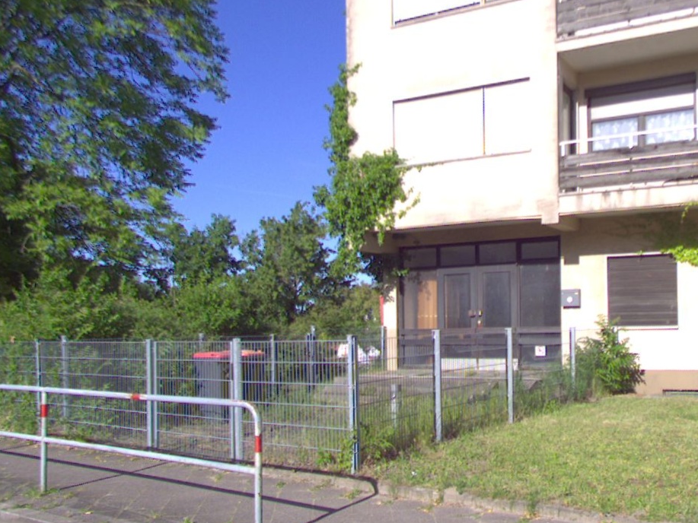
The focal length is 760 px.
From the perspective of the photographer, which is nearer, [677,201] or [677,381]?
[677,201]

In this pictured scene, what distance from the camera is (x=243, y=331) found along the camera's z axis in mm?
16202

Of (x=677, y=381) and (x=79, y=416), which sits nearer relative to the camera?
(x=79, y=416)

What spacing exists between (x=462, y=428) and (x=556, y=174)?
641cm

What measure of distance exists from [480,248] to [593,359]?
12.7ft

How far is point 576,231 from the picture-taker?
47.5 ft

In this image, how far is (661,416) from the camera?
1025 cm

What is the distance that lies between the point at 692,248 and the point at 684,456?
737 cm

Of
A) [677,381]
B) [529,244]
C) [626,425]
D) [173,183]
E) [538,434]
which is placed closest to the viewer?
[538,434]

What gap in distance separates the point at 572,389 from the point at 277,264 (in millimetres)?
38942

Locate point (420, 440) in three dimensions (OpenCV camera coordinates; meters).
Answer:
(0.75, 1.82, 7.81)

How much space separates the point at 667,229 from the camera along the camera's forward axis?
44.5ft

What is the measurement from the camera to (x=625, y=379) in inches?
521

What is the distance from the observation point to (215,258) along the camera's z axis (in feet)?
175

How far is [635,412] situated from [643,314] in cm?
342

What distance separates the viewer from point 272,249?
48.4 meters

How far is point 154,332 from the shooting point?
1213 cm

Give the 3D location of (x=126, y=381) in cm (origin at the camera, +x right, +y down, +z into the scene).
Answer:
(-318, 172, 1145)

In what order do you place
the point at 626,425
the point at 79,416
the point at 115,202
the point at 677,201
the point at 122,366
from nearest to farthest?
the point at 626,425
the point at 79,416
the point at 122,366
the point at 677,201
the point at 115,202

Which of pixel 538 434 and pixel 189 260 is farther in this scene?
pixel 189 260

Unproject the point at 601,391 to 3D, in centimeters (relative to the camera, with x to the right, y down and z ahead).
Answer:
(440, 220, 1270)

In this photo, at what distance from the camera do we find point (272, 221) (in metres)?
49.8

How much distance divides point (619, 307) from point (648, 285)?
67 cm
